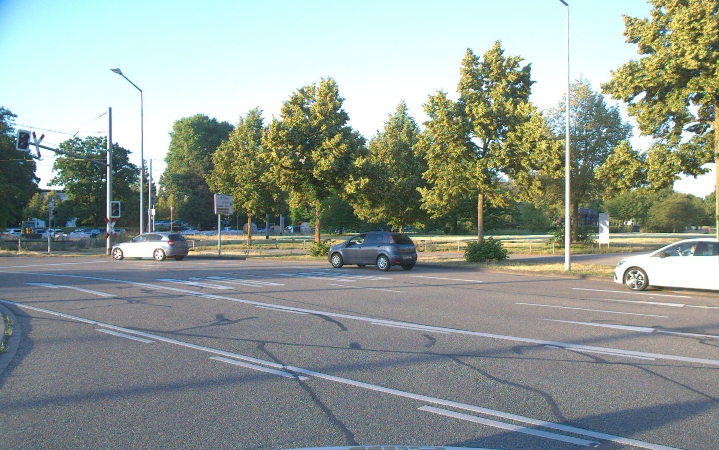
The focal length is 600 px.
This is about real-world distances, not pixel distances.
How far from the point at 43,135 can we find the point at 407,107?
21.8 metres

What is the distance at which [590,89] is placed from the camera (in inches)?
1279

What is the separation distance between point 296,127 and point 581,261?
15677 millimetres

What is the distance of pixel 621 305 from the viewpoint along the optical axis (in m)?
13.0

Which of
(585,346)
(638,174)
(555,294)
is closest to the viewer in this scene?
(585,346)

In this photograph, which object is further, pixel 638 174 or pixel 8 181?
pixel 8 181

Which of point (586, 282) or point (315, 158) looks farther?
point (315, 158)

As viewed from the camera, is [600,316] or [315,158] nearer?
[600,316]

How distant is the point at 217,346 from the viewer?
25.4 feet

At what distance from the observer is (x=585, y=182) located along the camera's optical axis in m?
33.2

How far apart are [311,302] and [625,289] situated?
9.16m

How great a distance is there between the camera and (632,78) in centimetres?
2008

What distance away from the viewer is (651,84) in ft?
64.1

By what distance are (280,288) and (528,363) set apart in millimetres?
9690

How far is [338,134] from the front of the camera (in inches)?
1261

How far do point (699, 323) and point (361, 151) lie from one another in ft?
80.2

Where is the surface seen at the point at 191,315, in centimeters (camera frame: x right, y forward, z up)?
(-306, 1063, -157)

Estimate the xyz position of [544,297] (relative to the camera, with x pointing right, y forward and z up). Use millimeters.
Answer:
(4252, 14350, -1714)

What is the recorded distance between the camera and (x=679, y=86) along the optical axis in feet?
65.5

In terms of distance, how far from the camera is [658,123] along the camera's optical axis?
20.8 meters

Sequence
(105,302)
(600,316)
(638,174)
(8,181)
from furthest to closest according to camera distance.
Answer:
1. (8,181)
2. (638,174)
3. (105,302)
4. (600,316)

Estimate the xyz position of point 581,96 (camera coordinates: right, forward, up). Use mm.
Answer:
(11589, 32380, 6347)

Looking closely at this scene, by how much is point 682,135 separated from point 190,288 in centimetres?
1692
